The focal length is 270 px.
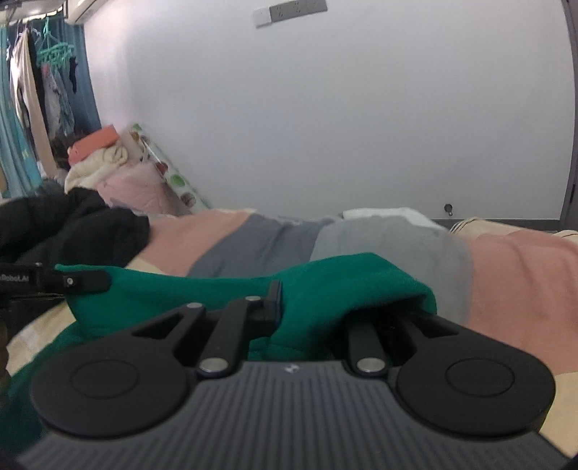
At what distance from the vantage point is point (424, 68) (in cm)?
96.1

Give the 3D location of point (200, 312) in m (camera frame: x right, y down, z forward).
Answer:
(-0.033, 0.029, 0.086)

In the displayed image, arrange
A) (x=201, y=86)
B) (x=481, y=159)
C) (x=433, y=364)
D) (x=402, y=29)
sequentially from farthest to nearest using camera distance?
(x=201, y=86), (x=481, y=159), (x=402, y=29), (x=433, y=364)

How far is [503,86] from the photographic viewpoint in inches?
33.64

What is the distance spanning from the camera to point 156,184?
143.6 centimetres

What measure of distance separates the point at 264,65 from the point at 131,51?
1004 millimetres

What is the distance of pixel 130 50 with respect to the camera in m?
1.252

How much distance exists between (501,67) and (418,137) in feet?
1.933

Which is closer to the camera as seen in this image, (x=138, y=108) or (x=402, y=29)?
(x=402, y=29)

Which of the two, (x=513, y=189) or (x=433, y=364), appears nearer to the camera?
(x=433, y=364)

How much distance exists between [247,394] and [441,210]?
4.797 feet

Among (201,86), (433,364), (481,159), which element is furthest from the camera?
(201,86)

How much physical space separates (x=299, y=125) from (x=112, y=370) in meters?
1.347

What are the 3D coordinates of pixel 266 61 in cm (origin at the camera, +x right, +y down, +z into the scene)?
(-14.7, -81.7, 114.4)

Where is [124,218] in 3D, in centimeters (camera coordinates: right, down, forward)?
(-30.8, -1.8, 41.6)

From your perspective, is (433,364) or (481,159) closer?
(433,364)

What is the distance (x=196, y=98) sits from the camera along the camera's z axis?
4.379 feet

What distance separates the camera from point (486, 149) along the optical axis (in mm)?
1043

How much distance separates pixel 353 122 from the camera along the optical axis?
3.922 feet

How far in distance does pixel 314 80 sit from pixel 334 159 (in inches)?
16.25

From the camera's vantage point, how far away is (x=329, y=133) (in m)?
1.256

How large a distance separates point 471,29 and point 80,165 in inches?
87.84

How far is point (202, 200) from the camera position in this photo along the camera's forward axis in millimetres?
1676
